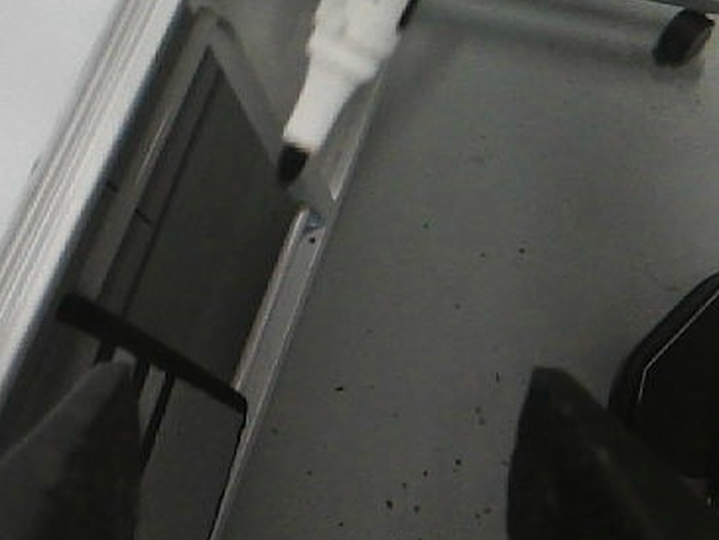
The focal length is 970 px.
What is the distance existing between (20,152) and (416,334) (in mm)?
837

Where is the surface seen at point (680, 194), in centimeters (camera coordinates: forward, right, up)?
(110.6, 36.0, 8.6)

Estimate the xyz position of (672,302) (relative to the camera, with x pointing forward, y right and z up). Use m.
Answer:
(1.072, 0.337, -0.033)

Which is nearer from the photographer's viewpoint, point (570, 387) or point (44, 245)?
point (570, 387)

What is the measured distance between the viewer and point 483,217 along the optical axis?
112.0cm

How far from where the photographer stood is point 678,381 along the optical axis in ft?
3.03

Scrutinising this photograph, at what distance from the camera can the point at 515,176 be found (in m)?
1.13

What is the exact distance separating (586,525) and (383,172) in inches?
41.90

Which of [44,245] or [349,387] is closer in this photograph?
[44,245]

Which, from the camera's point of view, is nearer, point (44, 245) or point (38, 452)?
point (38, 452)

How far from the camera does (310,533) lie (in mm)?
1043

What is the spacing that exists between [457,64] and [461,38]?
37 millimetres

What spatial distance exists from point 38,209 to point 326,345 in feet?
2.71

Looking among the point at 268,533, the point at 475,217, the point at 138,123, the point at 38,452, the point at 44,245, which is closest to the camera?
the point at 38,452

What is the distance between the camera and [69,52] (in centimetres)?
28.2

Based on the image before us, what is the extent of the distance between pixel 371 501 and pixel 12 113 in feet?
2.73

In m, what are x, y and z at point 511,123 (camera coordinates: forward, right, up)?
(1.150, 0.181, 0.174)

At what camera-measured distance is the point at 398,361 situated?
3.555 feet

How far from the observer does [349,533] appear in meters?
1.04

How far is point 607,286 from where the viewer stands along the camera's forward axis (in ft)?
3.56

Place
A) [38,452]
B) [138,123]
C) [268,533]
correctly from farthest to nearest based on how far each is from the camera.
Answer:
1. [268,533]
2. [138,123]
3. [38,452]

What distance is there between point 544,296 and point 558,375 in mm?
993

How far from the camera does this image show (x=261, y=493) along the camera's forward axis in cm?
105.7
